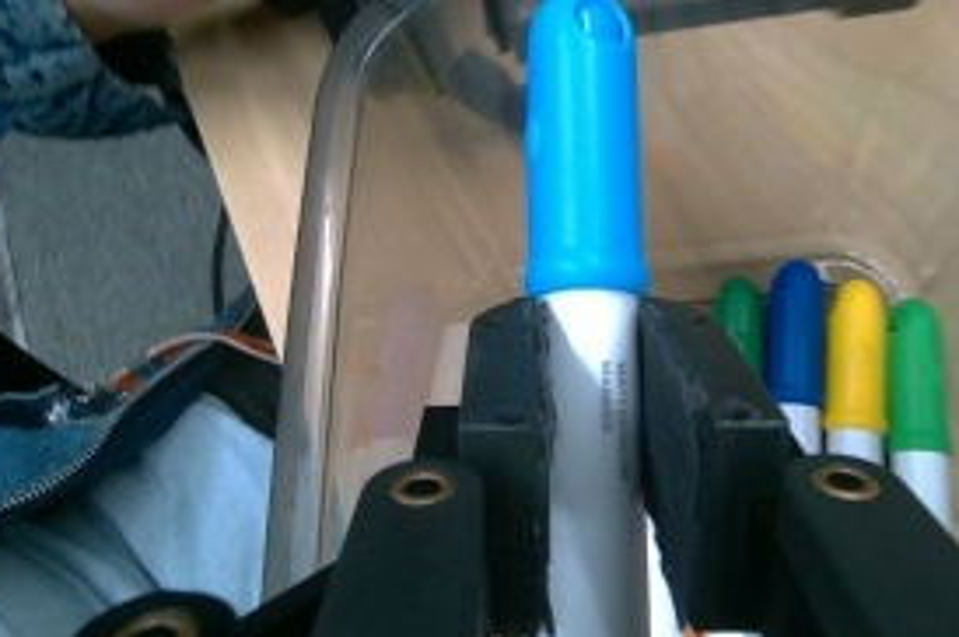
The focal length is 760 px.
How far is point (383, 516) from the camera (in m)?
0.07
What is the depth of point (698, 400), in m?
0.08
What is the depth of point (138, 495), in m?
0.33
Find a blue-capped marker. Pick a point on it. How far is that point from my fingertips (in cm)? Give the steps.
Where the fingertips would meet: at (587, 352), depth ≈ 11.2 cm
Blue-capped marker: at (799, 299), depth ≈ 22.9 cm
Forward = object depth - fingertip depth = 22.9 - 11.2 = 11.7 cm
Right of the fingertips ≈ 7.3 cm
Down from the fingertips ≈ -0.9 cm
Total distance = √(forward² + right² + down²) = √(11.7² + 7.3² + (-0.9)²) = 13.8 cm
